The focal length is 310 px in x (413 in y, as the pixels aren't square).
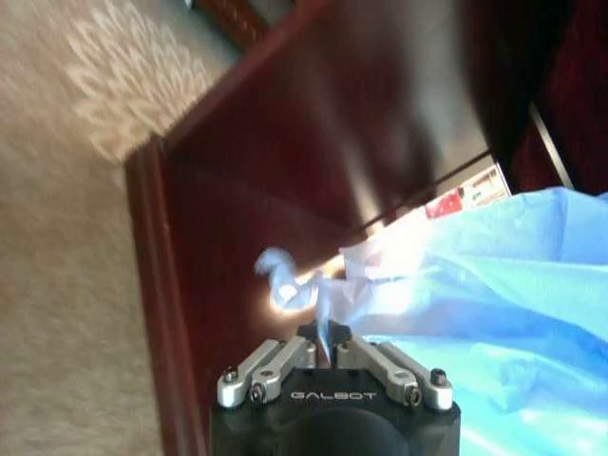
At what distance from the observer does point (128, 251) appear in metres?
0.463

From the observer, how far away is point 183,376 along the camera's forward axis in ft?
1.348

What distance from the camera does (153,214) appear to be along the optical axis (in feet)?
1.519

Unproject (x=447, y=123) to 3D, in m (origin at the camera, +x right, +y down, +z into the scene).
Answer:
(0.343, -0.200, 0.762)

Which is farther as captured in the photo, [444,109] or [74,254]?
[444,109]

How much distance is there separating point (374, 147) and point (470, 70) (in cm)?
22.2

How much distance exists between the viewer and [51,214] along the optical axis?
385mm

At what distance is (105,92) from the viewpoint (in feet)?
1.686

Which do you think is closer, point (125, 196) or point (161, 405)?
point (161, 405)

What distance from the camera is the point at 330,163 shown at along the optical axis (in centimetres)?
71.0

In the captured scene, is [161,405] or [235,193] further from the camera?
[235,193]

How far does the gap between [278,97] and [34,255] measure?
0.340 m

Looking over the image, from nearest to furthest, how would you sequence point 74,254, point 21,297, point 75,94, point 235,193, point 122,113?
point 21,297
point 74,254
point 75,94
point 122,113
point 235,193

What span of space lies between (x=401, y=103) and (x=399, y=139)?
140 mm

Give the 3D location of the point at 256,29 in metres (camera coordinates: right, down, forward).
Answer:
(-0.141, -0.410, 0.840)

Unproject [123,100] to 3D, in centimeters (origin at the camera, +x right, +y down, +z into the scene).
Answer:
(-32.7, -17.2, 54.1)

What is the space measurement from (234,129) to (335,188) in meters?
0.409

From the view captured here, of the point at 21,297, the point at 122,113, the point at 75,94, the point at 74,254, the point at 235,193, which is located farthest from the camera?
the point at 235,193

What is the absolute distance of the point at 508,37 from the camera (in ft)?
1.800

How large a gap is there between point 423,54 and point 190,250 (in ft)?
1.449

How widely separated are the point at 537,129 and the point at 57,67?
3.297ft

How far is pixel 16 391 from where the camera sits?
1.006 feet

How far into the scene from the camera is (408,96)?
0.594 m
